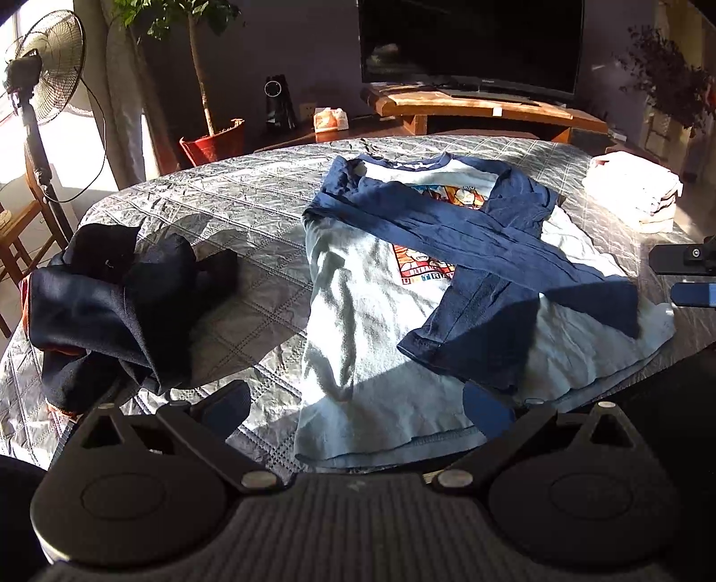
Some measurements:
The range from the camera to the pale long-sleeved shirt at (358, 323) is 30 centimetres.
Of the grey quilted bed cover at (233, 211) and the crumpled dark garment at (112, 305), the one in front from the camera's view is the crumpled dark garment.
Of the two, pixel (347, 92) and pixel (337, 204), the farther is pixel (347, 92).
